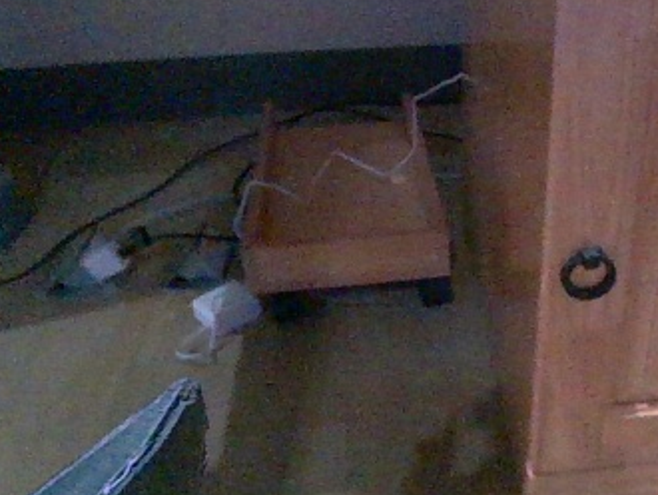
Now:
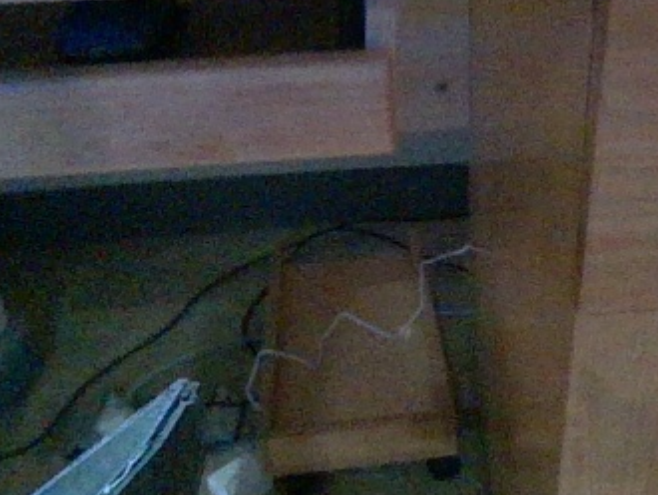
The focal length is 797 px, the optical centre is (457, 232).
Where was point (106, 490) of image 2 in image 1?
on the gripper
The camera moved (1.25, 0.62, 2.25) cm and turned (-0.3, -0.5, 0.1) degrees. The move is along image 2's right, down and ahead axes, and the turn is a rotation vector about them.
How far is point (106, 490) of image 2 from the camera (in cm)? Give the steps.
In image 1: it moves with the camera, so can't triangulate
Depth by eye ~ 7.8 cm
